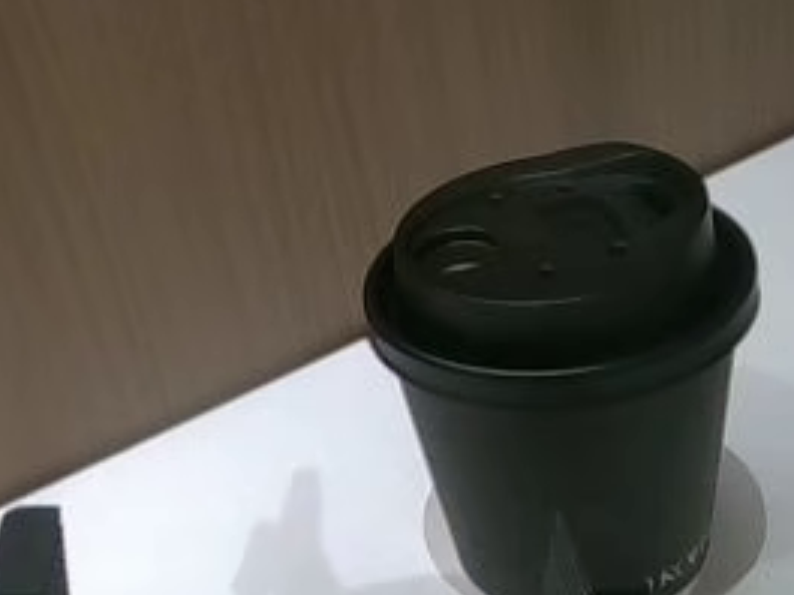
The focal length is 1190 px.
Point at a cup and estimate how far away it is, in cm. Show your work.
Pixel: (557, 302)
Edges: (411, 412), (728, 355)
Size in the image = √((728 − 411)² + (412 − 355)²) = 322 px
Physical size ≈ 7.0 cm
Depth = focal length × physical size ÷ size in the image = 1190 × 7.0 ÷ 322 = 25.9 cm
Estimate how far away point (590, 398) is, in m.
0.244
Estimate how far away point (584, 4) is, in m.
0.442
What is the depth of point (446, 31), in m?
0.420
